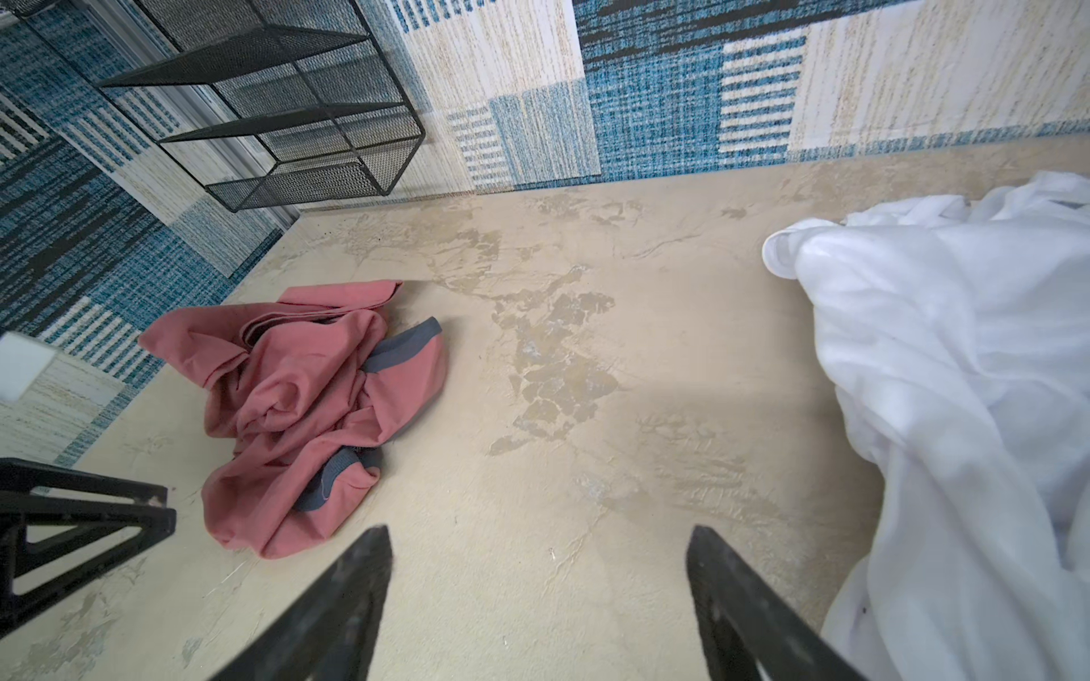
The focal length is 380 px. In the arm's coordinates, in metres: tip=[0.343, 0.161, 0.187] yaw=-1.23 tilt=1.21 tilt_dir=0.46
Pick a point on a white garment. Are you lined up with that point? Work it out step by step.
White garment: at (944, 365)
Spot straight below the gripper: (628, 635)
Offset right in the picture: about 0.167 m
Offset up in the picture: about 0.079 m
Picture right, in the arm's axes = (cos(yaw), sin(yaw)) = (cos(-1.23), sin(-1.23)) = (0.334, -0.942)
Picture up, in the arm's axes = (-sin(yaw), cos(yaw)) = (0.942, 0.334)
Move = offset right * picture right + offset up * picture up = 0.167 * (0.334, -0.942) + 0.079 * (0.942, 0.334) = (0.130, -0.131) m
New position = tip + move = (0.343, 0.161) + (0.130, -0.131) = (0.473, 0.030) m
Length of the move = sqrt(0.130^2 + (-0.131)^2) = 0.185 m
Lined up (within 0.02 m)? 0.185 >= 0.02, so no
